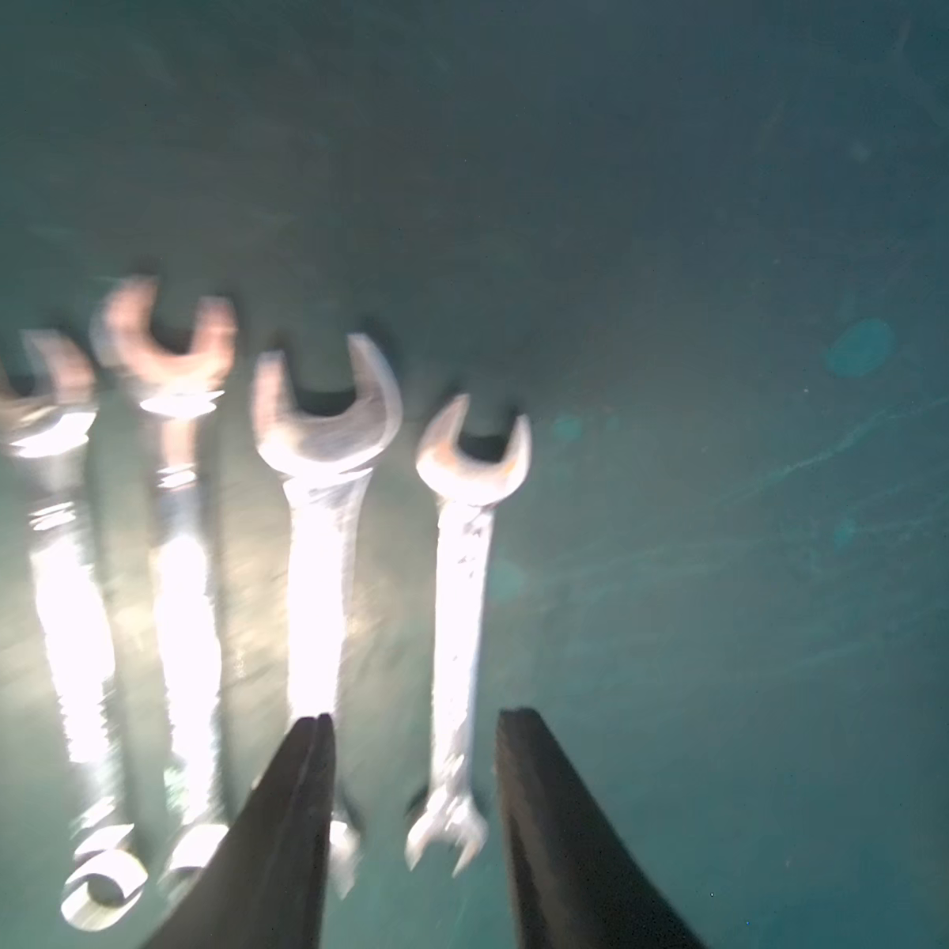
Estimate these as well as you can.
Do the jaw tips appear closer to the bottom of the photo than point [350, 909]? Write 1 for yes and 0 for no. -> 0.
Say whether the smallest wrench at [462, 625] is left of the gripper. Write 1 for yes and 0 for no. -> 0
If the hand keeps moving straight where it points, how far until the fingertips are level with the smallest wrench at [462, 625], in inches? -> 2.4 inches or so.
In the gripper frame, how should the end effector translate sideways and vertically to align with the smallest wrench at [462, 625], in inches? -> Shift 0.5 inches right and 0.9 inches down.
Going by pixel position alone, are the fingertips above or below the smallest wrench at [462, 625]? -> In the picture, the fingertips are below the smallest wrench at [462, 625].
